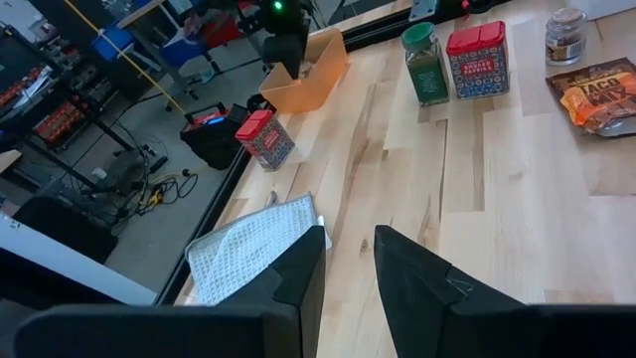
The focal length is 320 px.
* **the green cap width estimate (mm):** 42
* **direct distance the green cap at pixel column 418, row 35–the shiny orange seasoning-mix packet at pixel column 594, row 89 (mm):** 207
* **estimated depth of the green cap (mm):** 414
